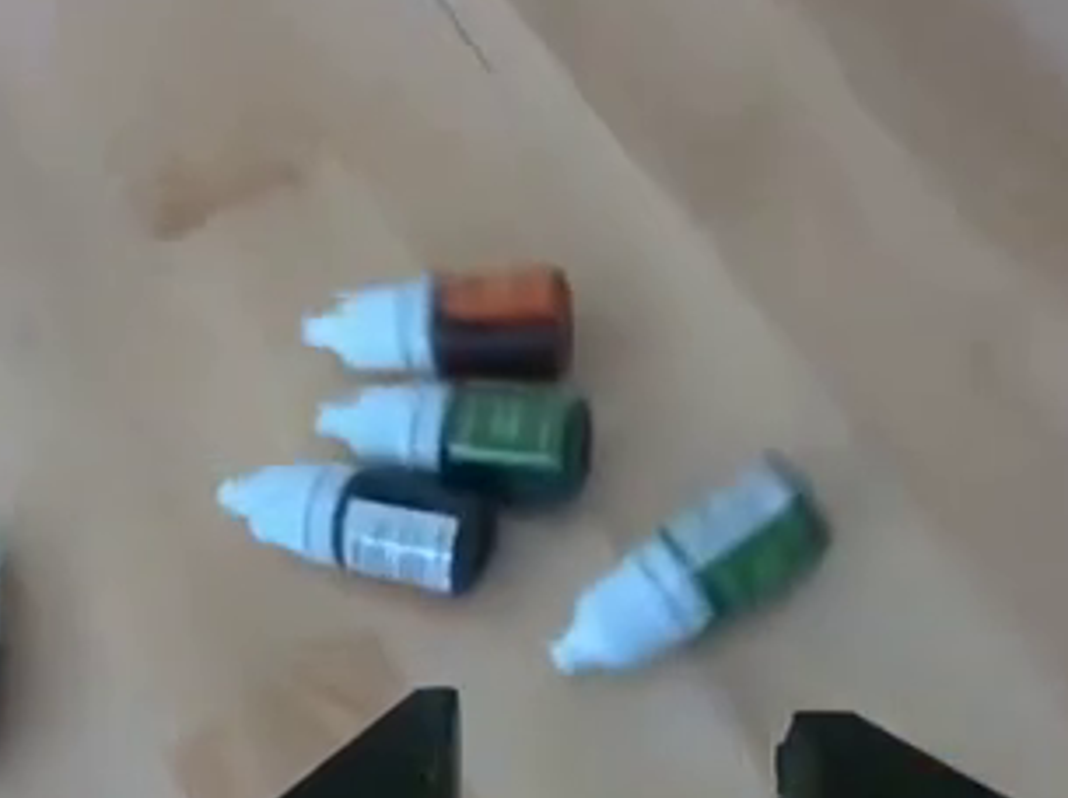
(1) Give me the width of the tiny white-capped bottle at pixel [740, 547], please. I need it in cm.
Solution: Close to 1.7 centimeters.
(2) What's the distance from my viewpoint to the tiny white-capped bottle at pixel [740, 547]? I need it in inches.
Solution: About 7.1 inches from the camera.
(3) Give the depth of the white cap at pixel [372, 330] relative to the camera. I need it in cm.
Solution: Estimated at 20.3 centimeters.
